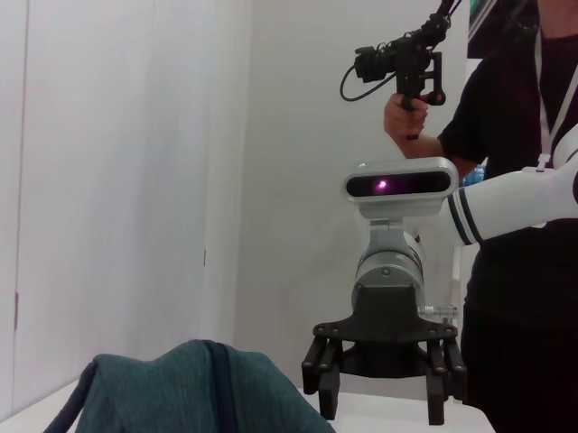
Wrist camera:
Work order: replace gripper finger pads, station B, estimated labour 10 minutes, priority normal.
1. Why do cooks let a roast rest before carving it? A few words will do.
So it keeps its juices
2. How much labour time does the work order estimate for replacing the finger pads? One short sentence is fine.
The work order estimates 10 minutes of labour.
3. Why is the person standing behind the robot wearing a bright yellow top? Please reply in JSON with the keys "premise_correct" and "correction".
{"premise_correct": false, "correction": "The person's top is black, not bright yellow."}
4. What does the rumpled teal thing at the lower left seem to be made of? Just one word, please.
Fabric
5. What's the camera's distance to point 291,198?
Point 291,198 sits about 1.80 m away.
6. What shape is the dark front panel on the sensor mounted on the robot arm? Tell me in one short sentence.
It is a wide rectangle with rounded ends.
